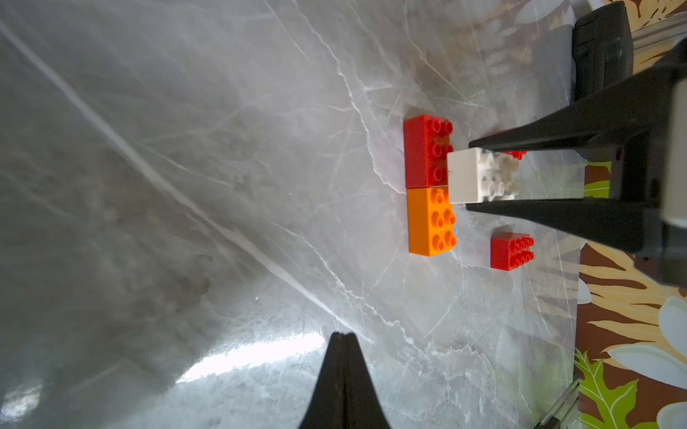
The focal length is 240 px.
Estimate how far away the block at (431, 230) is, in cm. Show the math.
Physical size ~ 4.7 cm
Opposite edges: (430, 187), (433, 255)
Size in the image = sqrt((433 - 430)**2 + (255 - 187)**2) = 68 px
Distance from the camera = focal length * physical size / size in the image = 240 * 4.7 / 68 = 16.6 cm
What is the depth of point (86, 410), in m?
0.087
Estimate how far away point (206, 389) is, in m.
0.110
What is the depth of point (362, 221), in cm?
16.3
